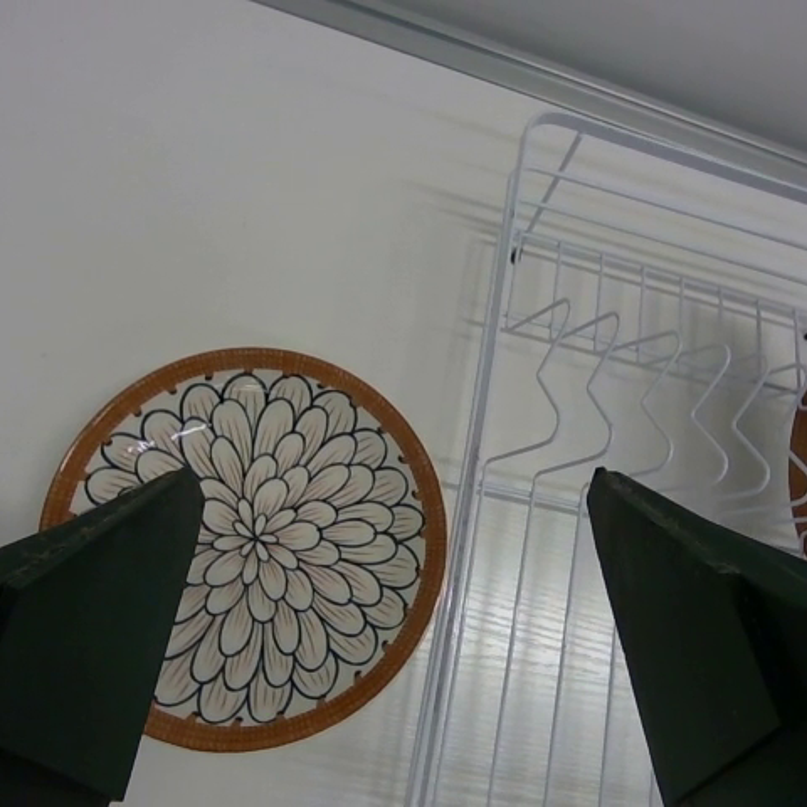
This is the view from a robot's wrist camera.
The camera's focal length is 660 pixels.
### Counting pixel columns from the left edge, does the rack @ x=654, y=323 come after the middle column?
yes

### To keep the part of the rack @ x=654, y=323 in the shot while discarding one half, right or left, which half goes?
left

